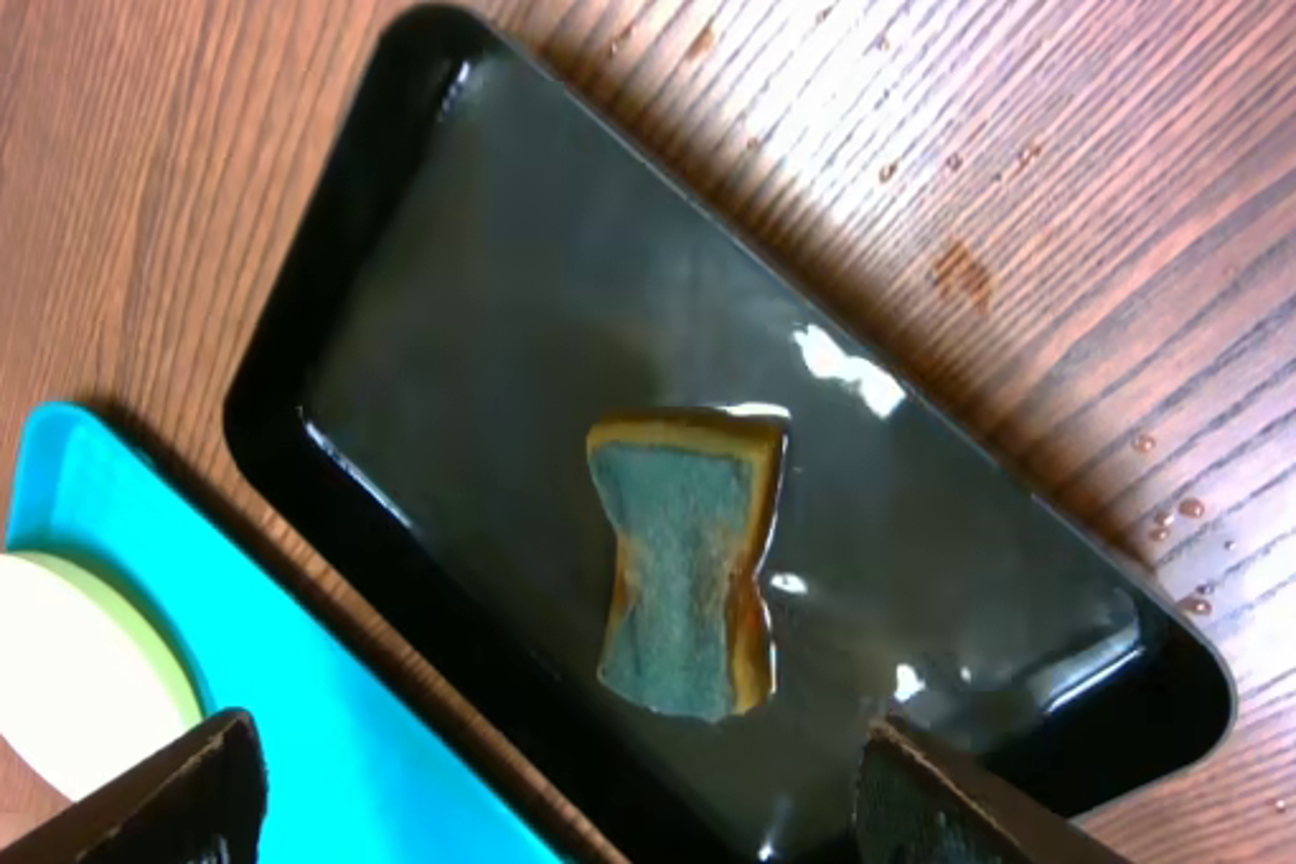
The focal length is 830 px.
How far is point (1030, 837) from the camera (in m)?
0.064
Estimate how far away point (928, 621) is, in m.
0.242
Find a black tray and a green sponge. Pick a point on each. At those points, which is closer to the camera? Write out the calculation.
Black tray: pixel (522, 293), depth ~ 27.0 cm
Green sponge: pixel (679, 461), depth ~ 23.7 cm
Comparison: 23.7 < 27.0
Closer to the camera: green sponge
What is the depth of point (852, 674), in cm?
25.9
